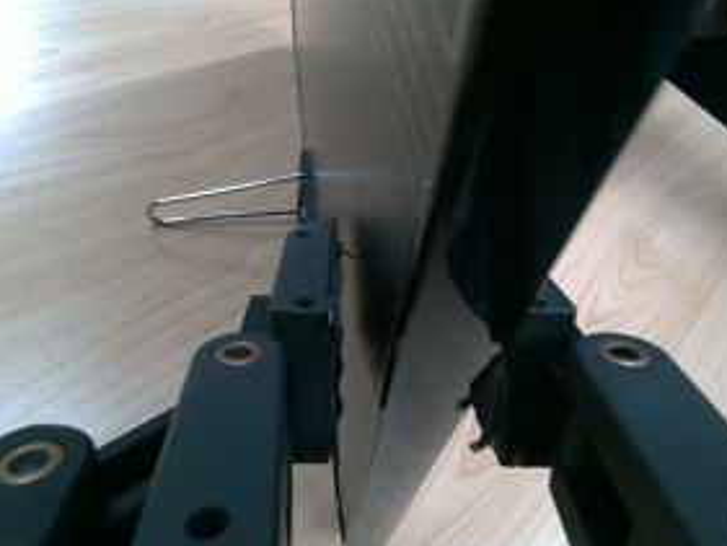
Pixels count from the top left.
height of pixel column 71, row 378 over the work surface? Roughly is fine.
0 mm.
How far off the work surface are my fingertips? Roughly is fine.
119 mm.
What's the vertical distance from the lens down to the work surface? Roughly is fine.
204 mm.
